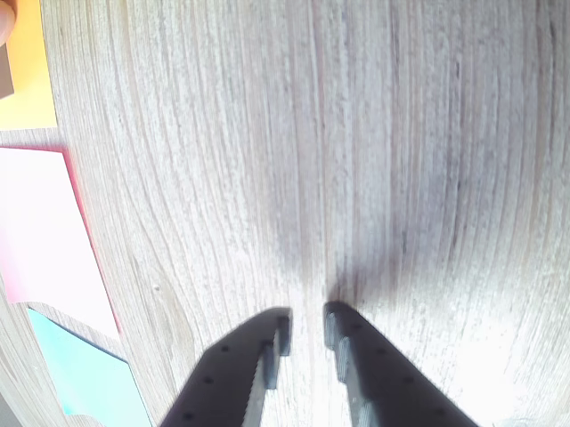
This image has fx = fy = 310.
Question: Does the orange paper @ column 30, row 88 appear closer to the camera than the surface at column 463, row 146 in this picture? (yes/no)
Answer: No

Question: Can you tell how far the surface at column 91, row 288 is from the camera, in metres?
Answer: 0.19 metres

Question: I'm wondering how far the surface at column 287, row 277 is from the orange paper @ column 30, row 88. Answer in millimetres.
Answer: 144 millimetres

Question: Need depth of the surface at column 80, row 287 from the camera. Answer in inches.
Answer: 8 inches

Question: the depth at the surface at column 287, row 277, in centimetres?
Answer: 13 centimetres

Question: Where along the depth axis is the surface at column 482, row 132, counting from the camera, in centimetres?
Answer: 9 centimetres

